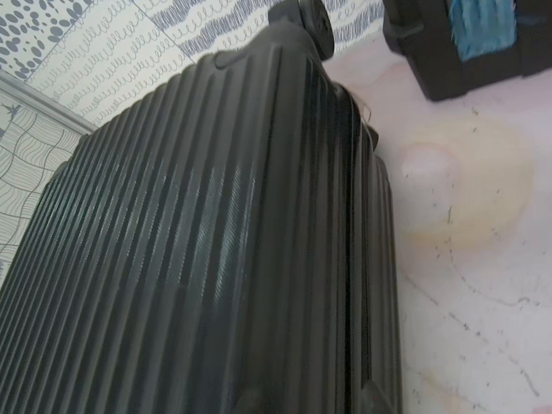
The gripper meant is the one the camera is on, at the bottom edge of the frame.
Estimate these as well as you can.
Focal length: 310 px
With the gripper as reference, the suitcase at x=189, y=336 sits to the left.
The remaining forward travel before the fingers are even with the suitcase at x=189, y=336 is 26 millimetres.
